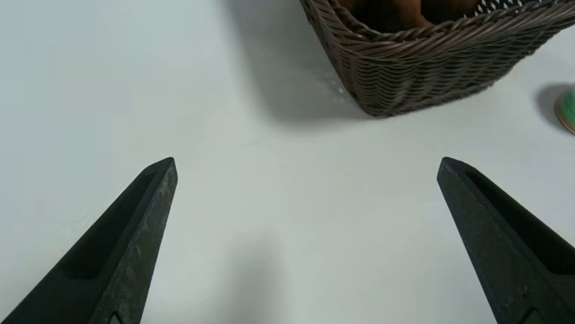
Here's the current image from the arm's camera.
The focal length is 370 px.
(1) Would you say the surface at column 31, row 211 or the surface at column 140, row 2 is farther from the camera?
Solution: the surface at column 140, row 2
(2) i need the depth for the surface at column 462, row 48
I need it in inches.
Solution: 9.3 inches
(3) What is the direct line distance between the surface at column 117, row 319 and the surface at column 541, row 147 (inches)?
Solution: 13.0 inches
